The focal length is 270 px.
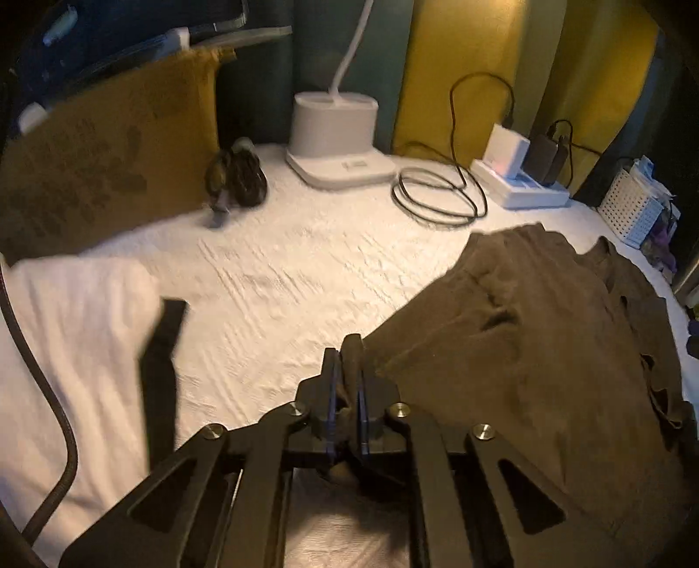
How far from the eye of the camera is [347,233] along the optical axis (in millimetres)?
197

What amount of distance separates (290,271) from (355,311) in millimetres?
49

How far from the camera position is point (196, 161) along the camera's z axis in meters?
0.161

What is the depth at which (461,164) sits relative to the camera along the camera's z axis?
1.011ft

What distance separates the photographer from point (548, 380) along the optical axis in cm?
12.3

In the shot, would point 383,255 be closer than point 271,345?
No

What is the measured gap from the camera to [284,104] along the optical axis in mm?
237

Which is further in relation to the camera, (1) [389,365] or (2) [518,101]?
(2) [518,101]

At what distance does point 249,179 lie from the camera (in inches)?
8.17

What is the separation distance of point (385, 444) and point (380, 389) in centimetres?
2.4

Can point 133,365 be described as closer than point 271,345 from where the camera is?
Yes

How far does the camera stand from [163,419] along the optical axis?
0.095 meters

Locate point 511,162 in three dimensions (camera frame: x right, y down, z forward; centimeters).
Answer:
(19.1, -14.8, 24.7)

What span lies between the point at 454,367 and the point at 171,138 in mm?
233

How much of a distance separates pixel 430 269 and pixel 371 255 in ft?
0.141

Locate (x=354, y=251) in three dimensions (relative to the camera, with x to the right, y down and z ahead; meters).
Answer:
(0.004, -0.027, 0.186)

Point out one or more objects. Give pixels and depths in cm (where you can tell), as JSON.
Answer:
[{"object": "cardboard box", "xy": [109, 144]}, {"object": "black strap", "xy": [161, 371], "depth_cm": 10.8}, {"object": "white garment", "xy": [66, 327]}, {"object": "coiled cable", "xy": [437, 196]}]

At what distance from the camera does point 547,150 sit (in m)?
0.247
